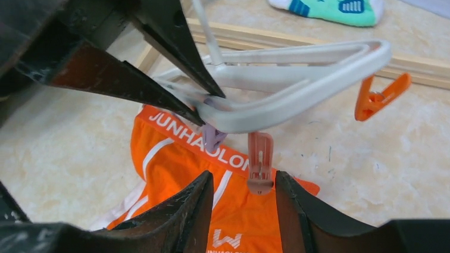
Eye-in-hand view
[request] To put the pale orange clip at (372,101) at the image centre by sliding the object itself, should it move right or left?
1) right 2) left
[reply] 2
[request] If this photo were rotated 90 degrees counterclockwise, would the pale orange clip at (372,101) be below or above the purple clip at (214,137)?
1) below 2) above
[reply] 2
